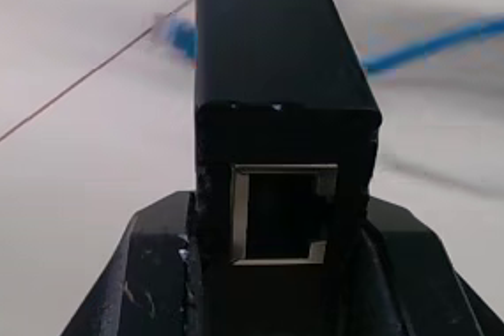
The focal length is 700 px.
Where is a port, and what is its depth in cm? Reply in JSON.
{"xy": [282, 202], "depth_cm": 7.9}
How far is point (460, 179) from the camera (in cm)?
21.0
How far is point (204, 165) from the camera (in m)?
0.078
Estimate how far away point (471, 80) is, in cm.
25.4
